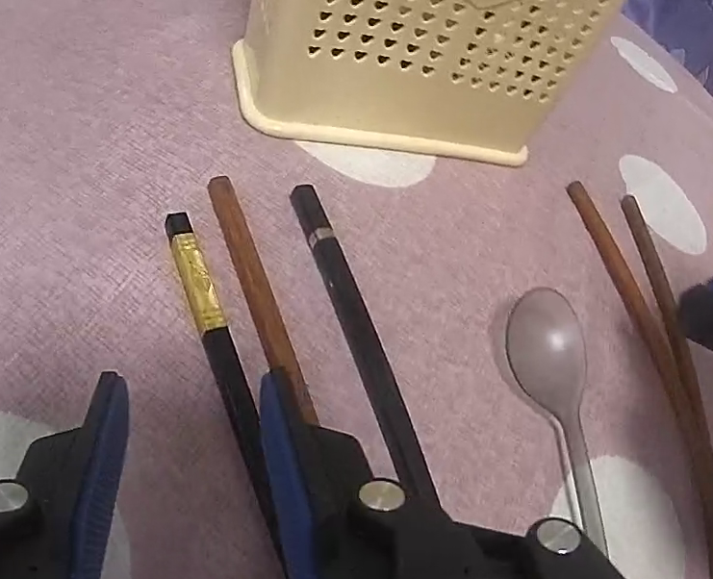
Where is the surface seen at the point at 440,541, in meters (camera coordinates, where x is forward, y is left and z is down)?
(0.073, -0.013, 0.033)

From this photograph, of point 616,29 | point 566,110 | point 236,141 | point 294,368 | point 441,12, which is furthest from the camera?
point 616,29

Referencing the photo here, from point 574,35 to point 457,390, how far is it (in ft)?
0.457

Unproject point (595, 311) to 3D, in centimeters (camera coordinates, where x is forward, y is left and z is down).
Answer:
(22.5, -9.7, 1.0)

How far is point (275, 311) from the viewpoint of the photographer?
16.9cm

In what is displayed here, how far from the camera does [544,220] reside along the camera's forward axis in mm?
244

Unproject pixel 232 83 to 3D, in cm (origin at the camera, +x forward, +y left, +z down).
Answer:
(22.4, 4.8, -8.3)

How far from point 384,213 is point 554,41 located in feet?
0.314

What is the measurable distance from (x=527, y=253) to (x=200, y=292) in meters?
0.132

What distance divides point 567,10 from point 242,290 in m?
0.154

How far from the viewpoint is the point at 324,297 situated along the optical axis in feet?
0.590

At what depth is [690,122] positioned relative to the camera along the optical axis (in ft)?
1.304

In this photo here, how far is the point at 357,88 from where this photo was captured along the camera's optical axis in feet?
0.679

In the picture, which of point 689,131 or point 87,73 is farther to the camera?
point 689,131

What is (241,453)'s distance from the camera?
14.3 cm

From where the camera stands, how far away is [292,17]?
0.177 m

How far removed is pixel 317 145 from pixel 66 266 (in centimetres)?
10.6

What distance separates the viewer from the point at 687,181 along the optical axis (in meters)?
0.332

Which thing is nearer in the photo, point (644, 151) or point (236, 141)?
point (236, 141)

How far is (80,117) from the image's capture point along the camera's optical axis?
0.610ft

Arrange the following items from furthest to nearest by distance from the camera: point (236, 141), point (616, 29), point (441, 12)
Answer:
point (616, 29), point (236, 141), point (441, 12)

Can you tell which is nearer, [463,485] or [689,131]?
[463,485]

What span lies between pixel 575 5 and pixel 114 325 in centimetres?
19.4
